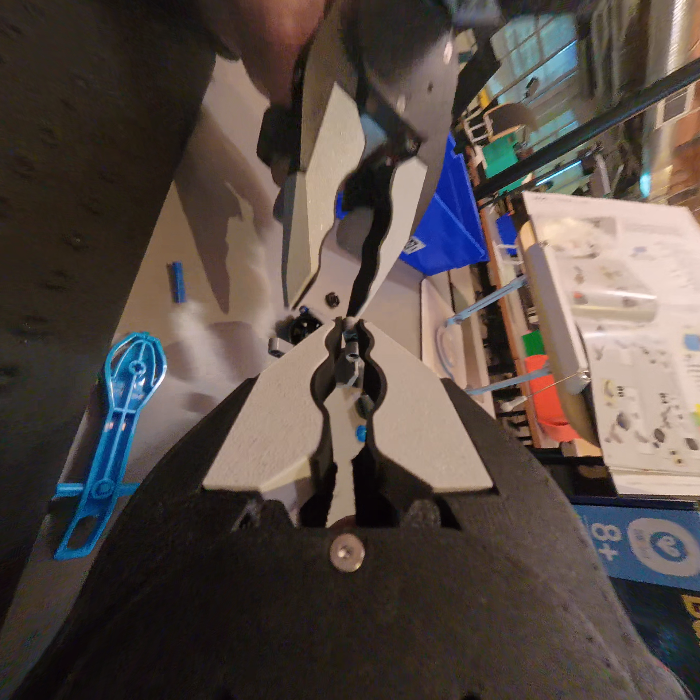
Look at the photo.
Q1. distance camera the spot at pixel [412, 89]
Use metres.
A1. 0.149 m

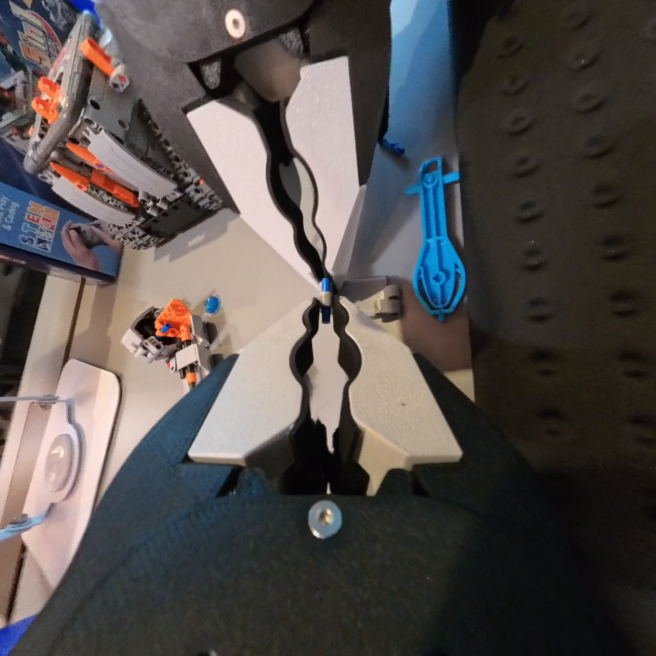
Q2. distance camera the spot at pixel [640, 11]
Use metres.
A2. 0.111 m

